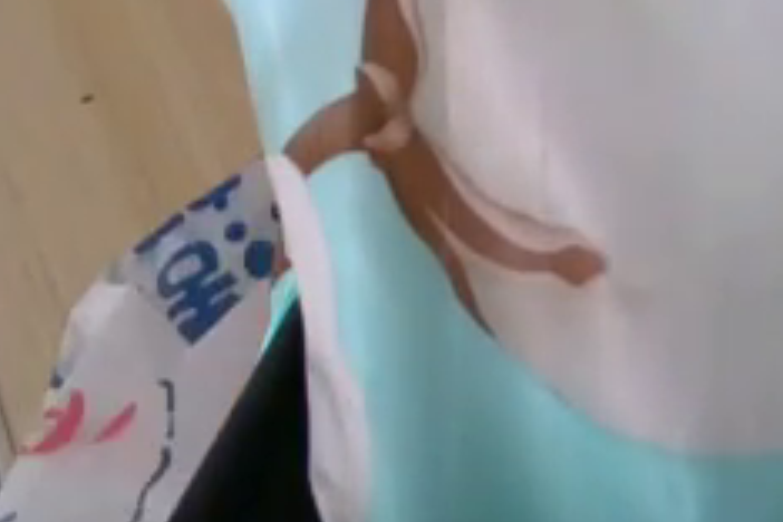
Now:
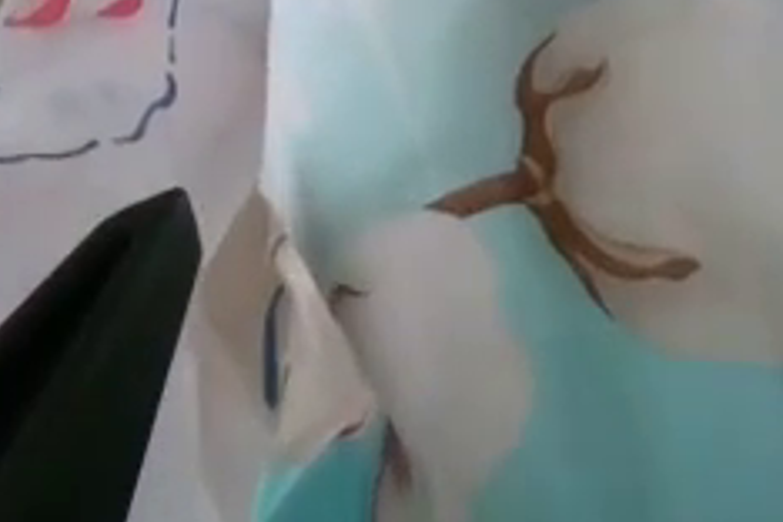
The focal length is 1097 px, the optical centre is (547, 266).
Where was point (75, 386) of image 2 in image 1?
on the gripper
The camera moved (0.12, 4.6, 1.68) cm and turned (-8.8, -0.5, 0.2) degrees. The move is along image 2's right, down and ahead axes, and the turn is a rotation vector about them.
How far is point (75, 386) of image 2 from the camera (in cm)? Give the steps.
Match in image 1: it moves with the camera, so can't triangulate
Estimated depth: about 8.8 cm
